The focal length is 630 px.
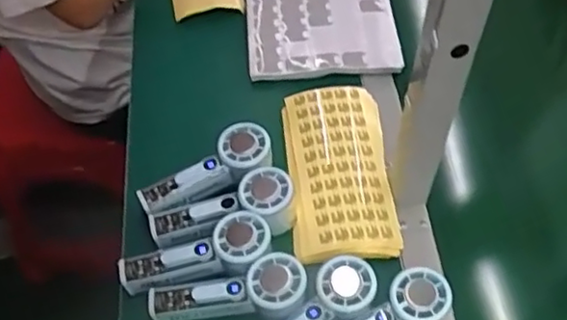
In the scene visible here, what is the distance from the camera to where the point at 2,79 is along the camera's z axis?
114.2cm

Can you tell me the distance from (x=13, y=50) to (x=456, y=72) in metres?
0.707

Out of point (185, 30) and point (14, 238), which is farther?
point (14, 238)

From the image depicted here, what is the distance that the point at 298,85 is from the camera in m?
0.832

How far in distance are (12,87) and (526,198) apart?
4.682 feet

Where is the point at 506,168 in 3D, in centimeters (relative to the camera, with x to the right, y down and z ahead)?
(67.9, 2.9, 187.7)

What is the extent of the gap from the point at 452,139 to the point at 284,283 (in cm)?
143.6

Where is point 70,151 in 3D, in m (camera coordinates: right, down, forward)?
(-0.378, -0.011, 1.157)

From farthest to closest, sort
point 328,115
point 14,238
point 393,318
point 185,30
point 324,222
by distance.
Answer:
point 14,238
point 185,30
point 328,115
point 324,222
point 393,318

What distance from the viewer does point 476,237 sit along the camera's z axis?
196.3cm

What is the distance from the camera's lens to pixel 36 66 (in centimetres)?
100.2

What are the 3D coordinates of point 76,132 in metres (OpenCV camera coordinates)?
(-0.357, -0.044, 1.125)

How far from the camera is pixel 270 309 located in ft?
1.950

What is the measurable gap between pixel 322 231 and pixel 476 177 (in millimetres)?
1371

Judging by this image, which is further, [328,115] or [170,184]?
[328,115]

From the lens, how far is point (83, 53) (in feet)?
3.269

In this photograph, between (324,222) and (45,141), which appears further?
(45,141)

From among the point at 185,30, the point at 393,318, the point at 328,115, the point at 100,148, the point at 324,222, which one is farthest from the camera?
the point at 100,148

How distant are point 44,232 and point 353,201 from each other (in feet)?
3.608

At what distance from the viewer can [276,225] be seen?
2.270 ft

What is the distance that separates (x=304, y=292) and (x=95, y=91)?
0.577 meters

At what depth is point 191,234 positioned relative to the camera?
0.668m

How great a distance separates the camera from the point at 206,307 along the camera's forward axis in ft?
2.022
